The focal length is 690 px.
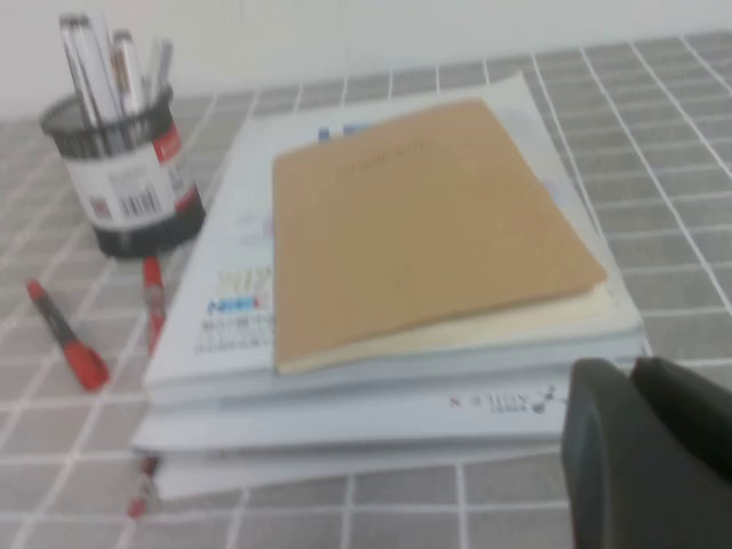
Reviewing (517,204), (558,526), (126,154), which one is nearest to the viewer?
(558,526)

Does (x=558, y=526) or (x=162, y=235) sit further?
(x=162, y=235)

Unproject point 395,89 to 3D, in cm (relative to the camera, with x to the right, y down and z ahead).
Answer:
(3.6, -18.1, 65.2)

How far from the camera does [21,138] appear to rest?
72.4cm

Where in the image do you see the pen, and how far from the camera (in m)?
[58,331], 0.411 m

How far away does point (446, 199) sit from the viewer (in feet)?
1.163

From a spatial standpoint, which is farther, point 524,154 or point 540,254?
point 524,154

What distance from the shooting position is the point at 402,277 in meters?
0.307

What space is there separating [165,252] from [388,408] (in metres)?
0.232

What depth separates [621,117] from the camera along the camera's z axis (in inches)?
21.76

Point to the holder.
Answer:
(126, 184)

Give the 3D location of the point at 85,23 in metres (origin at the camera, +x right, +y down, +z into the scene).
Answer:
(-0.160, -0.153, 0.411)

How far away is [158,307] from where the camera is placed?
41.8cm

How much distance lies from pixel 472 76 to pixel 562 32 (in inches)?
4.04

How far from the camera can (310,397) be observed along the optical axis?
1.002 feet

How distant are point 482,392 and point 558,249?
0.231ft

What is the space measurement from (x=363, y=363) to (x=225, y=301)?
3.36 inches

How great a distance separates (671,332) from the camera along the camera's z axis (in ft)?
1.143

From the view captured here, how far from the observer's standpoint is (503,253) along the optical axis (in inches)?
12.03
